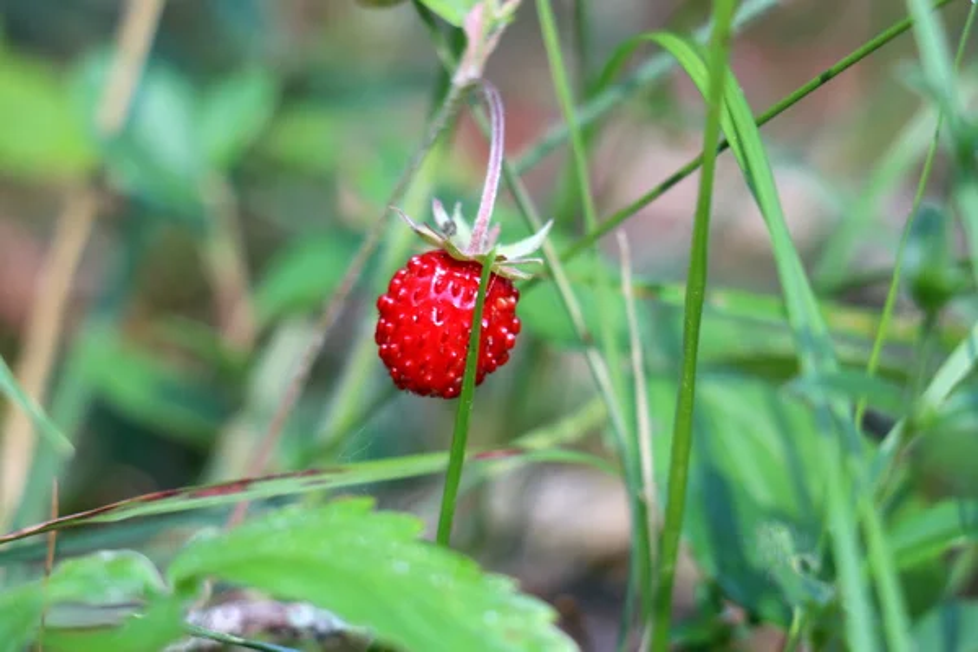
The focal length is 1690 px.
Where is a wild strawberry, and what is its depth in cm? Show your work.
Pixel: (453, 292)
Endpoints: (418, 393), (499, 103)
Size in pixels = √((499 - 418)² + (393 - 103)²) = 301 px
Real size ≈ 2.4 cm
Depth = focal length × real size / size in pixels = 1690 × 2.4 / 301 = 13.5 cm
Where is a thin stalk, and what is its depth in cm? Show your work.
Pixel: (344, 292)
Endpoints: (230, 524), (455, 87)
Size in pixels = √((455 - 230)² + (524 - 87)²) = 492 px
Real size ≈ 4.5 cm
Depth = focal length × real size / size in pixels = 1690 × 4.5 / 492 = 15.5 cm
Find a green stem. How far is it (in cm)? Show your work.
Pixel: (463, 413)
Endpoints: (444, 543), (493, 250)
Size in pixels = √((493 - 444)² + (543 - 250)²) = 297 px
Real size ≈ 2.2 cm
Depth = focal length × real size / size in pixels = 1690 × 2.2 / 297 = 12.5 cm
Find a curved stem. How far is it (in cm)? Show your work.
Pixel: (491, 171)
Endpoints: (481, 251), (497, 90)
Size in pixels = √((497 - 481)² + (251 - 90)²) = 162 px
Real size ≈ 1.3 cm
Depth = focal length × real size / size in pixels = 1690 × 1.3 / 162 = 13.6 cm
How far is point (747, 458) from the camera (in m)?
0.170
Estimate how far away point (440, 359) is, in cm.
13.6
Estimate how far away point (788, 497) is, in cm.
16.4
